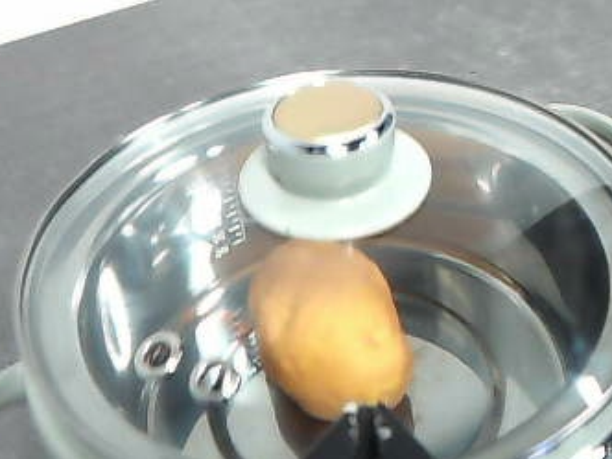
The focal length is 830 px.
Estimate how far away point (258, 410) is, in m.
0.38
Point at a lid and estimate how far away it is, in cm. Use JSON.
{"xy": [511, 236], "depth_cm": 40.1}
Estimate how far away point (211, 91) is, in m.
0.67
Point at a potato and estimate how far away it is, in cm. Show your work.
Position in the image: (336, 351)
Edge pixels: (261, 341), (396, 311)
Size in pixels = sqrt((396 - 261)^2 + (341 - 311)^2) = 138 px
True size ≈ 5.7 cm
Distance from the camera = focal length * true size / size in pixels = 830 * 5.7 / 138 = 34.3 cm
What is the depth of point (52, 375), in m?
0.28
